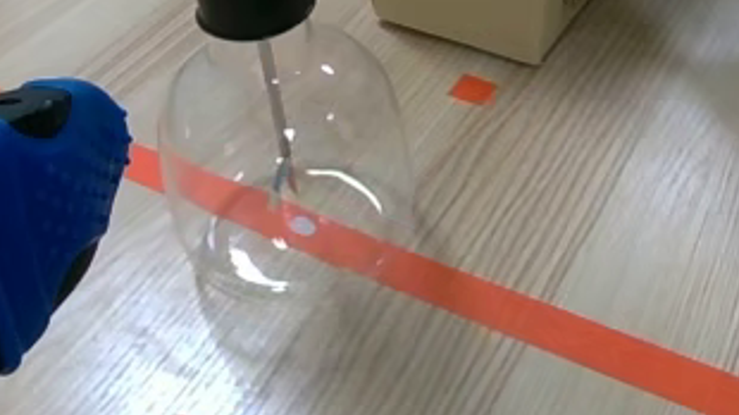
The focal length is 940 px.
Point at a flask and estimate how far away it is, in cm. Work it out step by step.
Location: (280, 120)
Edge pixels: (165, 98), (377, 63)
Span in the image = sqrt((377 - 165)**2 + (98 - 63)**2) = 215 px
True span ~ 7.6 cm
Depth = focal length * true span / span in the image = 940 * 7.6 / 215 = 33.2 cm
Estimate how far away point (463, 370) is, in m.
0.336
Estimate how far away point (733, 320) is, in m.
0.348
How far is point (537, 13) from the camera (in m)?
0.451
